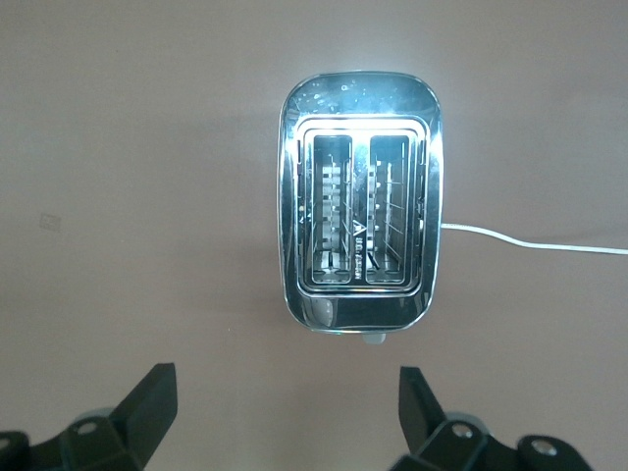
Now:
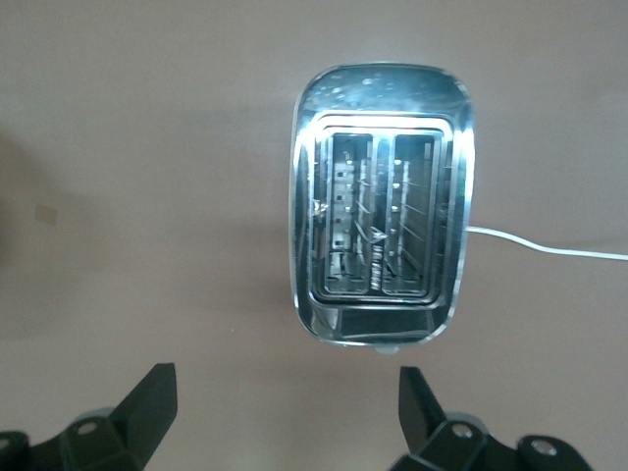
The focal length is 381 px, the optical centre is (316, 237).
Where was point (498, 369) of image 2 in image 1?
[486, 361]
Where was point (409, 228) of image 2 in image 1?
[393, 225]
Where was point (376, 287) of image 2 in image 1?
[359, 276]
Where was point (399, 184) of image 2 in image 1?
[382, 184]
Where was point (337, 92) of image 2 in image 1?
[317, 98]
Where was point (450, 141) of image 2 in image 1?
[423, 140]
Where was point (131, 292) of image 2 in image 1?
[131, 295]
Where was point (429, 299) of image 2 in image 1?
[409, 287]
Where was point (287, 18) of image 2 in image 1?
[275, 33]
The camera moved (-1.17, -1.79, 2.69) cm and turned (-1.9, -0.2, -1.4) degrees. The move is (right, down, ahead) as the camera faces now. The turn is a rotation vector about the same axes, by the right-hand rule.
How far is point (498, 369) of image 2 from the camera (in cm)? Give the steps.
Same point in image 1: (486, 361)
Lens distortion: small
With the camera's turn undone = (486, 361) rotated by (1.9, 0.2, 1.4) degrees = (483, 351)
Parallax in y = 351 - 369 = -18 px
Pixels from centre = 351 - 237 = 114 px
Depth = (focal length * move down - pixels from centre * move ahead) / parallax = (381 * (-1.79) - 114 * 2.69) / (-18) = (-681.99 - 306.66) / (-18) = -988.65 / (-18) = 54.9 cm
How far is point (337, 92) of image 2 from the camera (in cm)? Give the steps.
Same point in image 1: (317, 98)
Lens distortion: small
With the camera's turn undone = (317, 98) rotated by (1.9, 0.2, 1.4) degrees = (322, 84)
Parallax in x = 322 - 337 = -15 px
Pixels from centre = 322 - 316 = 6 px
Depth = (focal length * move right - pixels from centre * move ahead) / parallax = (381 * (-1.17) - 6 * 2.69) / (-15) = (-445.77 - 16.14) / (-15) = -461.91 / (-15) = 30.8 cm
